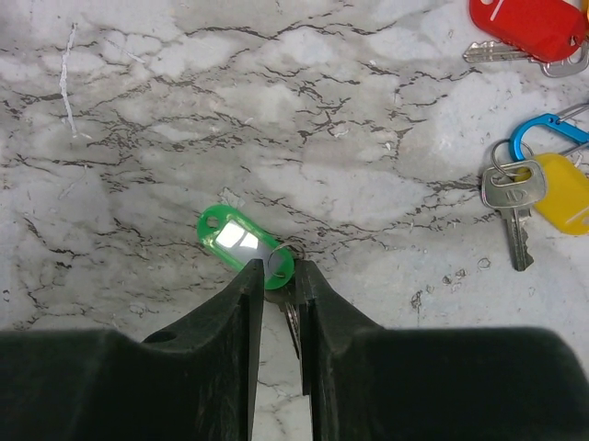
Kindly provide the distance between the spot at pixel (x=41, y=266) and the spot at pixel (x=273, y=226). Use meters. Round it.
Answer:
0.11 meters
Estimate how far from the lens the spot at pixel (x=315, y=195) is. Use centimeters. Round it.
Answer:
16 centimeters
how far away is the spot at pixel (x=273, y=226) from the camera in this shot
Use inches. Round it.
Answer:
6 inches
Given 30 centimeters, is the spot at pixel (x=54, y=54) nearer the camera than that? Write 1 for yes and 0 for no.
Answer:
1
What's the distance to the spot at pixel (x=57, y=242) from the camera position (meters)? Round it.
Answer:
0.16 meters
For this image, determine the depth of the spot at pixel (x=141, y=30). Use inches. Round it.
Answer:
6 inches
